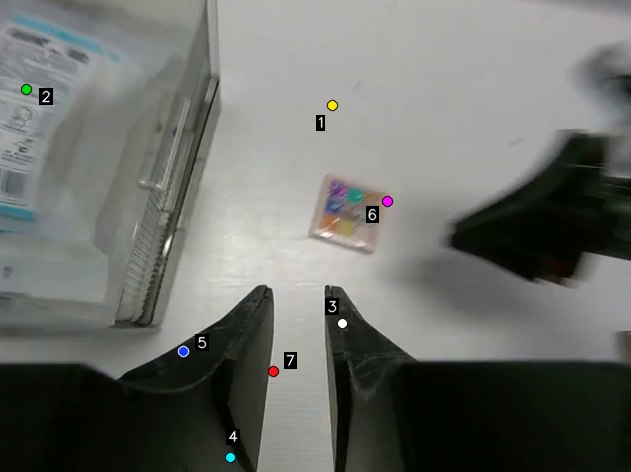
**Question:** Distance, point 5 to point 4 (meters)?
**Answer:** That's roughly 0.022 meters.

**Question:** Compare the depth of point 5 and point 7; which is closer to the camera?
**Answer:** Closer: point 5

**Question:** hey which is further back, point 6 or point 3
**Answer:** It would be point 6.

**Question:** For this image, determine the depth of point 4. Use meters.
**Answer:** Around 0.082 meters.

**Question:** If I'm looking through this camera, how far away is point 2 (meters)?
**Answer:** Depth: 0.242 meters.

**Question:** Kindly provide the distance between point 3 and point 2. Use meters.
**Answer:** I get 0.241 meters.

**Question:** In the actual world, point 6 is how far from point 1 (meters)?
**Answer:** My estimate is 0.126 meters.

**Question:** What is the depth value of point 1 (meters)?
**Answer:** Roughly 0.496 meters.

